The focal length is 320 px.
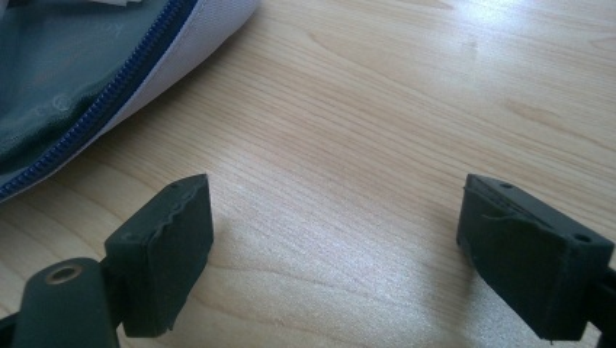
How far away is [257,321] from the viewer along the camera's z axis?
0.297 ft

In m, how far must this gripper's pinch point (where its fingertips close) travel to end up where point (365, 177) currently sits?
0.013

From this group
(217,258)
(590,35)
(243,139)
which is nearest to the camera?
(217,258)

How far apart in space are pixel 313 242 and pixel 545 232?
0.200ft

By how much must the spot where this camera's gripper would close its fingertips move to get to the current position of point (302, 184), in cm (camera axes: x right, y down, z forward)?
(-1.0, -0.3, -0.1)

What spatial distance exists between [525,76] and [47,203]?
19.4 centimetres

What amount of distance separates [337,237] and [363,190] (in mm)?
19

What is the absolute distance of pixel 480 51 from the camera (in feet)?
0.470

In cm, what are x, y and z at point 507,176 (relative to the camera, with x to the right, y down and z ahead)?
(7.2, 0.1, 11.3)

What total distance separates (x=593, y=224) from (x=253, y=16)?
163 mm

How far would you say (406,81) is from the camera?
0.135 metres

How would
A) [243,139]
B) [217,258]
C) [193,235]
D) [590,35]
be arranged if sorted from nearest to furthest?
[193,235] → [217,258] → [243,139] → [590,35]

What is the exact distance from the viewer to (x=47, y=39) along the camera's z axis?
0.449 feet

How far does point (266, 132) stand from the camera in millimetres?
123

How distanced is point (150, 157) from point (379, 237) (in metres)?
0.088

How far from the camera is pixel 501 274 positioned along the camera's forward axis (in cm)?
7.5

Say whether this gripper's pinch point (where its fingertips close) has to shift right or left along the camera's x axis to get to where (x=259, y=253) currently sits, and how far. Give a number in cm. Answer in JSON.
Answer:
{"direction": "left", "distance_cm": 2.4}

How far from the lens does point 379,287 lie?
0.095m

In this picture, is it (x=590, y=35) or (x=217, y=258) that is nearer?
(x=217, y=258)

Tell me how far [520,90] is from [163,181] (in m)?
0.148

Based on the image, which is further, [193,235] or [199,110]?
[199,110]

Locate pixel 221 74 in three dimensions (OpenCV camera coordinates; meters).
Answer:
(-0.038, -0.043, 0.138)

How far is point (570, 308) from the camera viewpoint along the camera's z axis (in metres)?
0.061

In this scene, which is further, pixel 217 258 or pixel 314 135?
pixel 314 135

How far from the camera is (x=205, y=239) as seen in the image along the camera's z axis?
91mm

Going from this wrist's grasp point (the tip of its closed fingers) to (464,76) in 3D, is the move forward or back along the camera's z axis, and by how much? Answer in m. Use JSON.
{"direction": "forward", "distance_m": 0.024}

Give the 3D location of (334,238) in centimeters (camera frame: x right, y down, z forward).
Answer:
(0.9, 2.1, 10.2)
